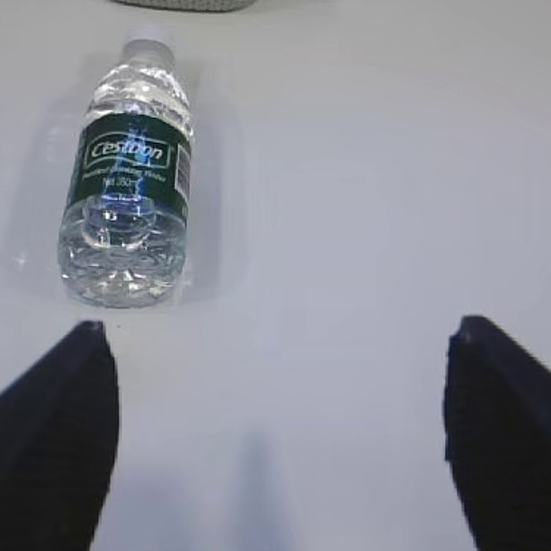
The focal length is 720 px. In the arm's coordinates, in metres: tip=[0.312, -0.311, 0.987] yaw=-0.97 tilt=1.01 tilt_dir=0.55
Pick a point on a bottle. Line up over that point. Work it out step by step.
Bottle: at (128, 191)
Spot straight below the gripper: (226, 535)
Offset right in the image ≈ -0.051 m
Offset up in the image ≈ 0.141 m
Image right, in the arm's axes = (cos(yaw), sin(yaw)) = (cos(-0.97), sin(-0.97)) = (0.565, -0.825)
Image up, in the arm's axes = (-sin(yaw), cos(yaw)) = (0.825, 0.565)
Move = offset right × image right + offset up × image up = -0.051 × (0.565, -0.825) + 0.141 × (0.825, 0.565) = (0.088, 0.122) m
Target = tip + move = (0.312, -0.311) + (0.088, 0.122) = (0.400, -0.189) m
Length of the move = √(0.088² + 0.122²) = 0.150 m
Lined up to begin with (within 0.02 m)? 0.150 ≥ 0.02, so no
